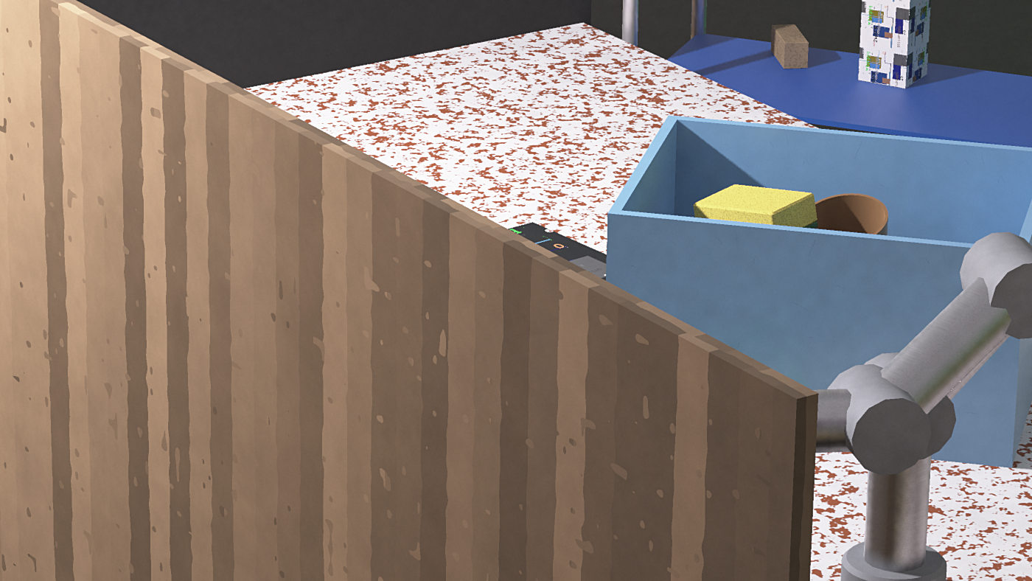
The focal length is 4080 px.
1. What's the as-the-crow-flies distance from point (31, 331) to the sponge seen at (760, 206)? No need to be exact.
About 72 cm.
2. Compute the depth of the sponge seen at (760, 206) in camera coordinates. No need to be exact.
Maybe 399 cm.
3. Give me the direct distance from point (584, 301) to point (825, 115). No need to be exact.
199 cm
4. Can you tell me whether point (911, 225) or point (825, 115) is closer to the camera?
Looks like point (911, 225).
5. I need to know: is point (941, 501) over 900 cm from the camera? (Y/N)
N
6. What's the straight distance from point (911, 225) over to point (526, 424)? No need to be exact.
Estimated: 97 cm.
